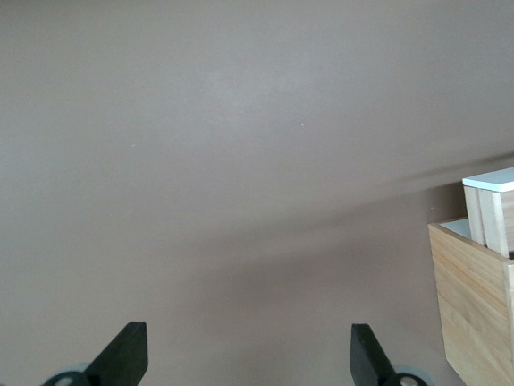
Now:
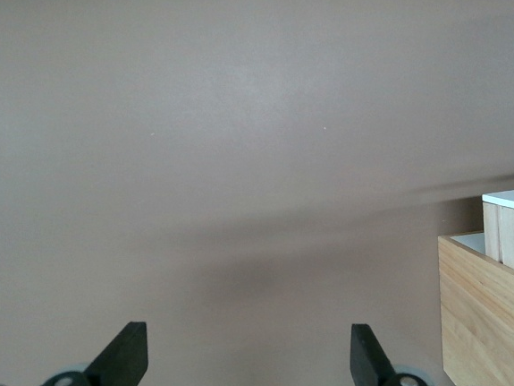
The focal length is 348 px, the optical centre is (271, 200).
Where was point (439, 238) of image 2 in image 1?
[429, 226]
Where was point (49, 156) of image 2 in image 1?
[37, 175]
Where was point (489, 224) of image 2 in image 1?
[471, 208]
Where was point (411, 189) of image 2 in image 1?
[396, 179]
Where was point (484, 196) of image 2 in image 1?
[464, 180]
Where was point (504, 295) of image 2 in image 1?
[490, 280]
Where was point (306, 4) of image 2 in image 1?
[272, 3]
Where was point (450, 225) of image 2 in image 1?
[440, 212]
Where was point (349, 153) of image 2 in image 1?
[330, 148]
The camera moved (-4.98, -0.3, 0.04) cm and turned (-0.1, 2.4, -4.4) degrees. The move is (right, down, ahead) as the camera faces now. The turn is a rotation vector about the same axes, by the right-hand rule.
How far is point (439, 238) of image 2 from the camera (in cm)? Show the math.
Match in image 1: (429, 226)
Lens distortion: small
Without the rotation = (429, 226) rotated by (0.1, -2.4, 4.4) degrees = (409, 236)
Shift in x = 409 - 439 = -30 px
Pixels from centre = 409 - 271 = 138 px
Depth = (focal length * move right - pixels from centre * move ahead) / shift = (348 * (-4.98) - 138 * 0.04) / (-30) = (-1733.04 - 5.52) / (-30) = -1738.56 / (-30) = 58.0 cm
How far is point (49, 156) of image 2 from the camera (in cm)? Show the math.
Match in image 1: (37, 175)
Lens distortion: small
Without the rotation = (37, 175) rotated by (0.1, -2.4, 4.4) degrees = (18, 155)
Shift in x = 18 - 49 = -31 px
Pixels from centre = 18 - 271 = -253 px
Depth = (focal length * move right - pixels from centre * move ahead) / shift = (348 * (-4.98) - (-253) * 0.04) / (-31) = (-1733.04 - (-10.12)) / (-31) = -1722.92 / (-31) = 55.6 cm
